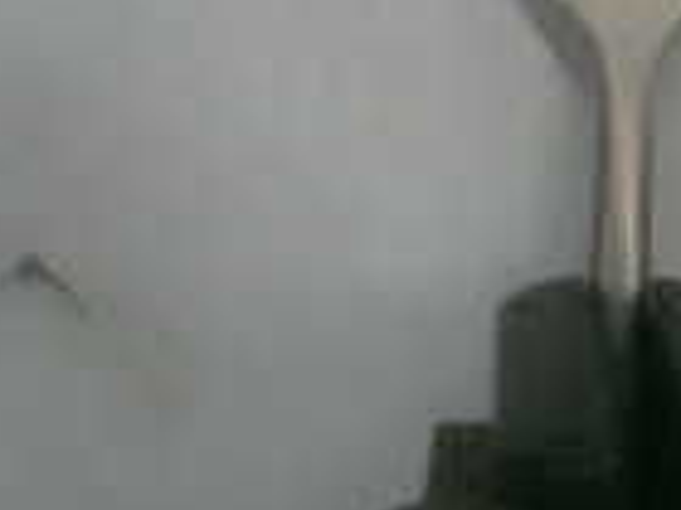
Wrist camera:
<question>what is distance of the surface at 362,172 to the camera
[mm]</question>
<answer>Roughly 118 millimeters.</answer>
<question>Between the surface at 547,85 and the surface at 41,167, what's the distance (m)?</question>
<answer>Best guess: 0.057 meters.</answer>
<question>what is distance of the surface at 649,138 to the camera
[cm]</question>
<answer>Around 10.6 centimeters.</answer>
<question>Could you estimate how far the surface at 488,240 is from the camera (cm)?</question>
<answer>Its depth is about 11.6 centimeters.</answer>
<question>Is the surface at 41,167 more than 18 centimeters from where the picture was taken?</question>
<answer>no</answer>
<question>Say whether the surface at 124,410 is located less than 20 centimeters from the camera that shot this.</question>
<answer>yes</answer>
